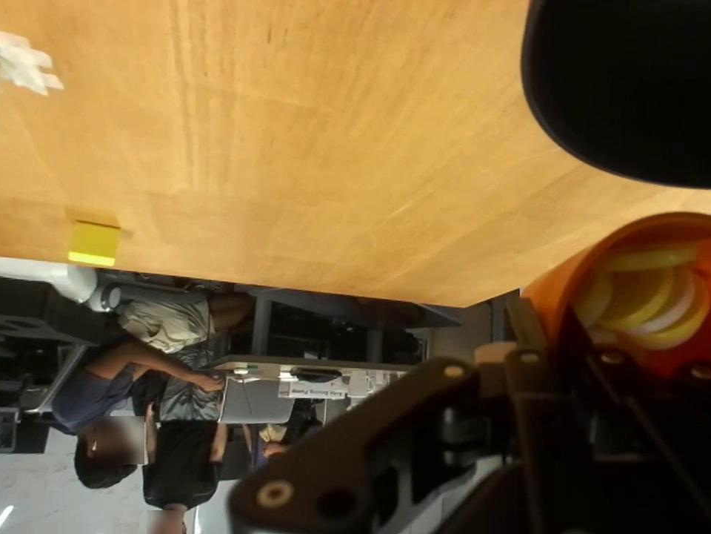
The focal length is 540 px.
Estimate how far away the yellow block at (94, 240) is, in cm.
45.9
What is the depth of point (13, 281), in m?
1.39
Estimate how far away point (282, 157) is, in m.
0.34
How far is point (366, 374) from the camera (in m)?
2.41
